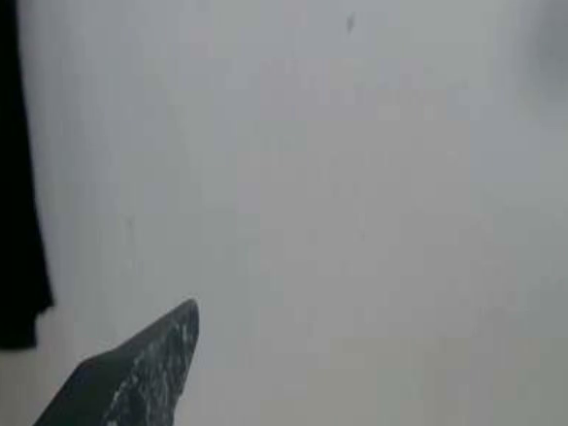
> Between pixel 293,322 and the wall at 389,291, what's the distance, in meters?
about 0.102 m
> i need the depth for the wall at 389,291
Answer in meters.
about 0.482 m
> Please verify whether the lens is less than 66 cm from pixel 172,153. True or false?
true
